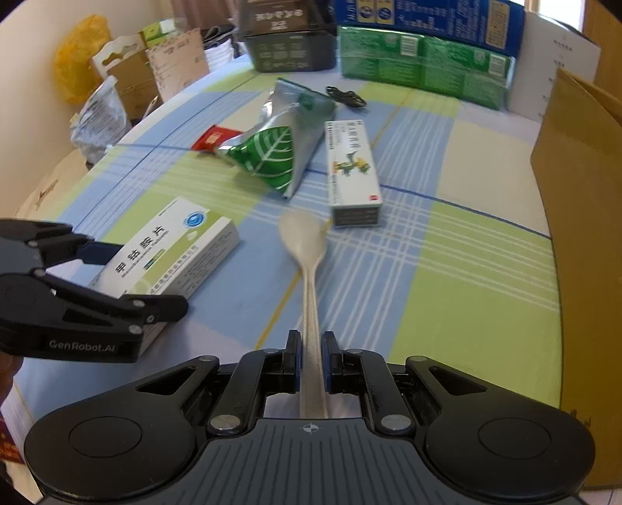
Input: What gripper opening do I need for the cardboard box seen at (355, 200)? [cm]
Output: A grasp on the cardboard box seen at (355, 200) requires a jaw opening of about 3.8 cm.
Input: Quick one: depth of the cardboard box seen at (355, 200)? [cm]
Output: Seen from the camera, the cardboard box seen at (355, 200) lies at a depth of 20.5 cm.
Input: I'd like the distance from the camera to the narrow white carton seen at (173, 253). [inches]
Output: The z-distance from the camera to the narrow white carton seen at (173, 253) is 7.6 in.
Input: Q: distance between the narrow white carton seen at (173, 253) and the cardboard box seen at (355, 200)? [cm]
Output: Straight-line distance, the narrow white carton seen at (173, 253) to the cardboard box seen at (355, 200): 13.6 cm.
